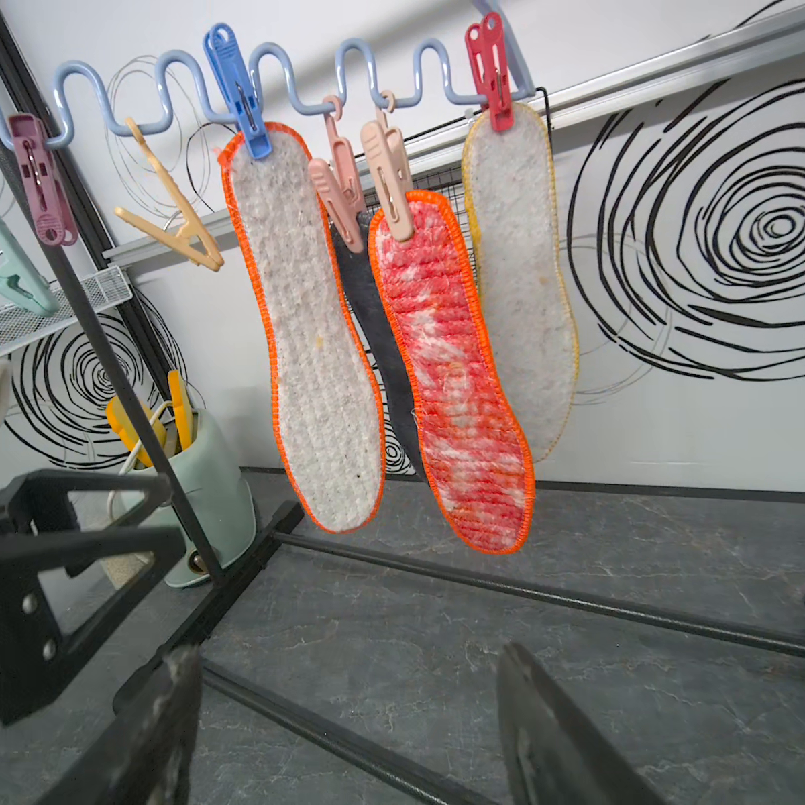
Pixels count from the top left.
Prompt: tool tip to the orange-edged grey felt insole, distance please
Response: 8.0 inches.

